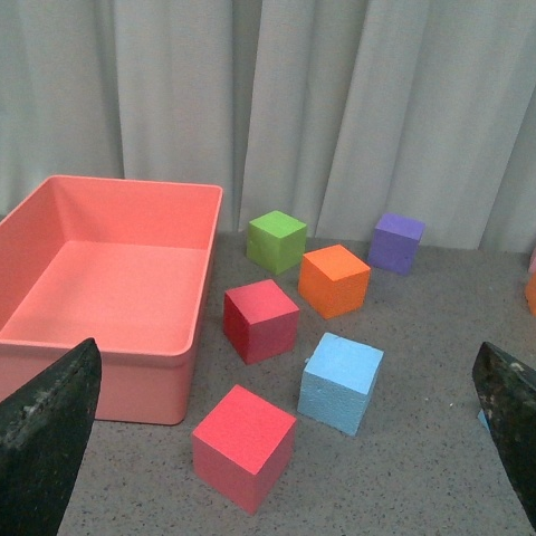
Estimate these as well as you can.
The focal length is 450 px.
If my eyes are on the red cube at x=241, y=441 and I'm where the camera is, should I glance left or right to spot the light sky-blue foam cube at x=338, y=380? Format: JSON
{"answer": "right"}
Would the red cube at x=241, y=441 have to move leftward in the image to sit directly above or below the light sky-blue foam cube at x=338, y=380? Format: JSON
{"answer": "no"}
